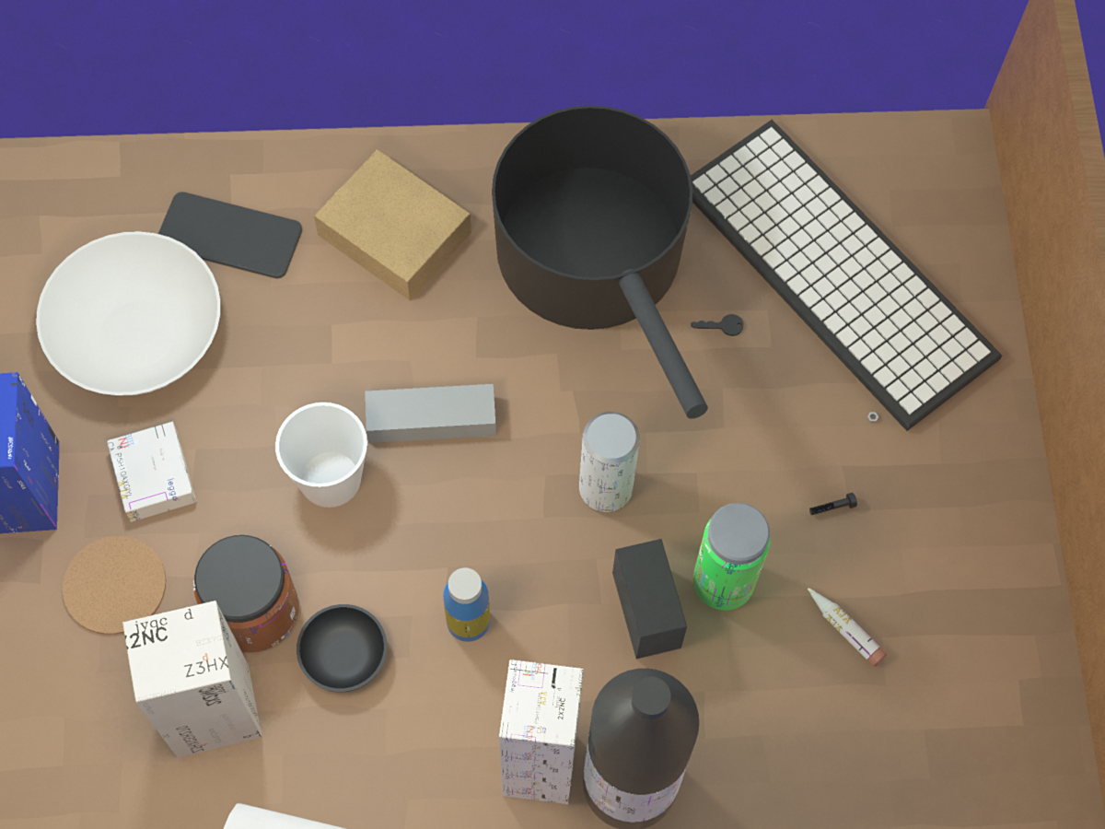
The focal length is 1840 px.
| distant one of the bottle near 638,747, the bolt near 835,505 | the bolt |
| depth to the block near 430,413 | 1.82 metres |
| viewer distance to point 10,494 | 1.70 metres |
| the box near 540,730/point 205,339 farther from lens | point 205,339 |
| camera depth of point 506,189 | 1.90 metres |
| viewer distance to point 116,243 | 1.87 metres |
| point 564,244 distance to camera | 1.92 metres |
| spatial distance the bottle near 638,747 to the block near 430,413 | 0.49 metres |
